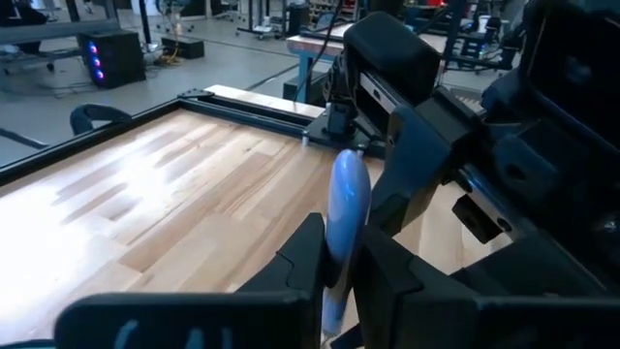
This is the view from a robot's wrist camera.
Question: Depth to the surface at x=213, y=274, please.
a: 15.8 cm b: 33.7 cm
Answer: b

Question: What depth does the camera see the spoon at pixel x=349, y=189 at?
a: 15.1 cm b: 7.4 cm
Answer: b

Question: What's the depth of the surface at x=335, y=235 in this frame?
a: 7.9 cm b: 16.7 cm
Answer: a

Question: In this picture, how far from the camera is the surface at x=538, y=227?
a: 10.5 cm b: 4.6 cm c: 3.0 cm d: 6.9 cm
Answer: a

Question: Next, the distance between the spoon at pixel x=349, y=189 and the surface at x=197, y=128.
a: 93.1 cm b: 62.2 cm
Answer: b

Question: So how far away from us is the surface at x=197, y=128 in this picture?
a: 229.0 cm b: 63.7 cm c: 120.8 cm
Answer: b

